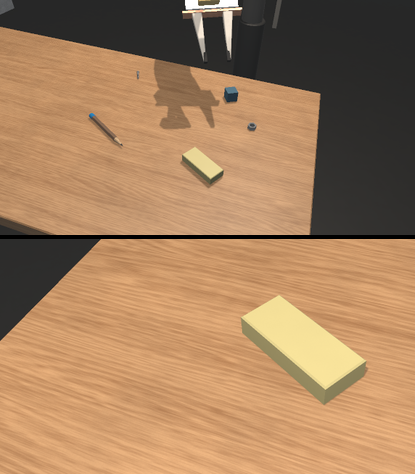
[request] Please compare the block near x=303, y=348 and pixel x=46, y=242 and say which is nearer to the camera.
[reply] block near x=303, y=348
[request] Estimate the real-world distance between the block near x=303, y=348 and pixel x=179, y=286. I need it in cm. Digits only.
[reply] 11.7
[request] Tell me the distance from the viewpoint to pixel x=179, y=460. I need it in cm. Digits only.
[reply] 25.7
